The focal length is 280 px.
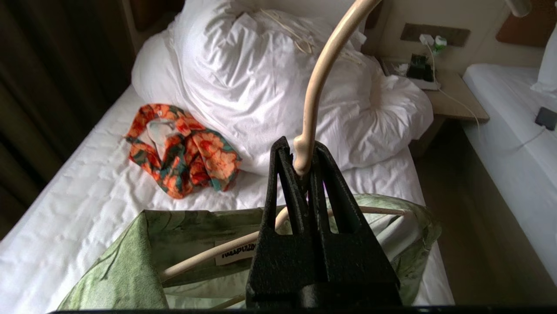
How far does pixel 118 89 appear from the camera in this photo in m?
1.847

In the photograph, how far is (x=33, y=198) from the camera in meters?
1.341

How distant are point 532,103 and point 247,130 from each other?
1376 mm

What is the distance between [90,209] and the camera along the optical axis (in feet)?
2.602

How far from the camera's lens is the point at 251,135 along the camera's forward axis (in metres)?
0.854

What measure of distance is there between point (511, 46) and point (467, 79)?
0.880ft

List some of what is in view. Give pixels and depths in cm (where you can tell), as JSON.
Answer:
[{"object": "bunched duvet", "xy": [269, 79], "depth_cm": 81.7}, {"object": "hanger", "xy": [315, 87]}]

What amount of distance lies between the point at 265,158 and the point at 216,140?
0.166 m

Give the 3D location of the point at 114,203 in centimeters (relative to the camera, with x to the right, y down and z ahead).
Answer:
(-47.9, 12.9, 81.4)

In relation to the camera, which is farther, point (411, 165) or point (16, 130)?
point (16, 130)

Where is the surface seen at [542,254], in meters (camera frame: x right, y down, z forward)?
(0.989, 0.361, 1.043)

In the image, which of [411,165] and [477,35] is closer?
[411,165]

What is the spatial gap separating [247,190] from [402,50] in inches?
49.31

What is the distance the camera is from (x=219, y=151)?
85.6 cm

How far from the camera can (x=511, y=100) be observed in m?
1.321

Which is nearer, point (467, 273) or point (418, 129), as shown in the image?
point (418, 129)

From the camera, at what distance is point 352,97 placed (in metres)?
0.900

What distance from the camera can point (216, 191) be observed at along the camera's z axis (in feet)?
2.864
